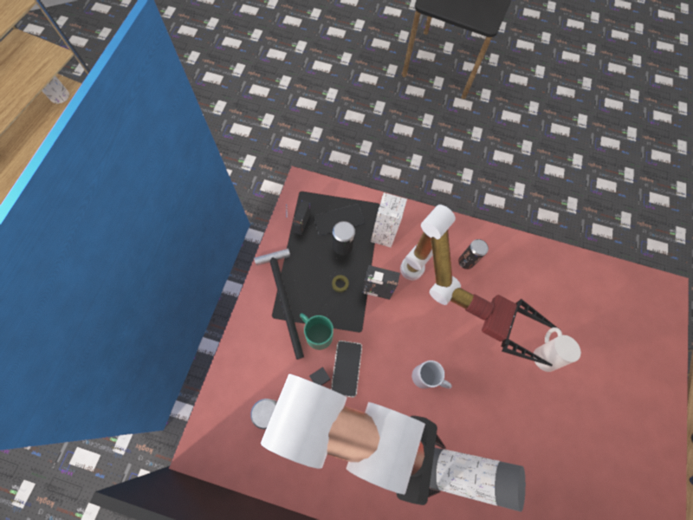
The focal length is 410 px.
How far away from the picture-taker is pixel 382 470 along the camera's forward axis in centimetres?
58.6

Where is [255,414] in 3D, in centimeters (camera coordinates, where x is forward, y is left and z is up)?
(105.9, 23.5, -39.7)

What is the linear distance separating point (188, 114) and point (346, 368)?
89.6 cm

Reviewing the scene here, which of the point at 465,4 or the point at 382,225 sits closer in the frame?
the point at 382,225

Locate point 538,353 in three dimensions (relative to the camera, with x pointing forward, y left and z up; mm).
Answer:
(1062, -494, -240)

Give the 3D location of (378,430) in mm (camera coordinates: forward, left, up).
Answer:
(609, -48, -251)

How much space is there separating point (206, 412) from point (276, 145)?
61.32 inches

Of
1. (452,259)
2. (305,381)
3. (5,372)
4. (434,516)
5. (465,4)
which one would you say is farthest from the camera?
(465,4)

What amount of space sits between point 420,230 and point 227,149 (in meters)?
1.369

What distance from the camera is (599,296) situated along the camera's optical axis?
1.319 m

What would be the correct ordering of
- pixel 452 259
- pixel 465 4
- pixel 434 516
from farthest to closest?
pixel 465 4, pixel 452 259, pixel 434 516

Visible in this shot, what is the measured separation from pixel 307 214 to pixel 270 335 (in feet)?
1.310

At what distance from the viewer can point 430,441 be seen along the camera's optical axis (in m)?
0.740

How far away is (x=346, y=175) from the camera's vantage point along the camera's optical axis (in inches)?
88.32

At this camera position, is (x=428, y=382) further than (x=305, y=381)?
Yes

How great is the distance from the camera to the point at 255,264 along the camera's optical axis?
1313mm

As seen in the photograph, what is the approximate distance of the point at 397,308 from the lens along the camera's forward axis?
1.282 m

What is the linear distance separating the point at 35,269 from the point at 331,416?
2.304 feet

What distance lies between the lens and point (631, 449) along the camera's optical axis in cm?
116.7

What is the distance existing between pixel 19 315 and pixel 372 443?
762 millimetres

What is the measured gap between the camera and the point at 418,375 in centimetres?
112.1

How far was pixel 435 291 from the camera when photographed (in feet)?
3.470
